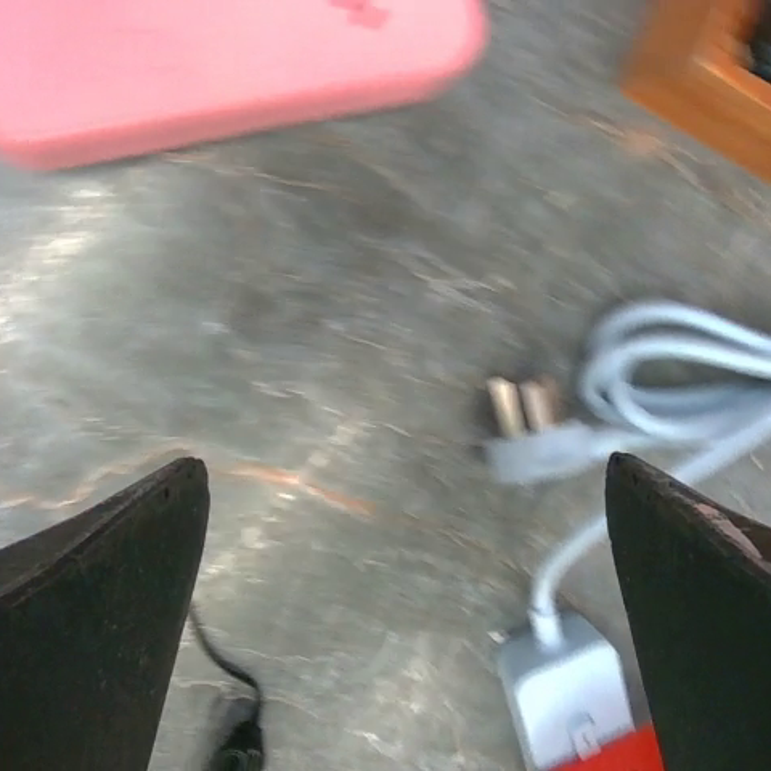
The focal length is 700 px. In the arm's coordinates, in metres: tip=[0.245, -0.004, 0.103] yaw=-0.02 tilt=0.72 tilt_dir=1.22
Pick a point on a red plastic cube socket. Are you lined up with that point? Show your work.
Red plastic cube socket: pixel (92, 81)
Where the gripper would land if lowered straight down: (328, 384)
Gap right in the picture ≈ -0.062 m
Gap up in the picture ≈ 0.086 m
Picture right, in the arm's axes = (cos(yaw), sin(yaw)) = (cos(-0.02), sin(-0.02)) = (1.000, -0.020)
Picture up, in the arm's axes = (-sin(yaw), cos(yaw)) = (0.020, 1.000)
Move = gap right × picture right + gap up × picture up = -0.062 × (1.000, -0.020) + 0.086 × (0.020, 1.000) = (-0.060, 0.087) m
New position = tip + move = (0.245, -0.004) + (-0.060, 0.087) = (0.185, 0.083) m
Length of the move = √((-0.060)² + 0.087²) = 0.106 m
Lined up (within 0.02 m)? 0.106 ≥ 0.02, so no
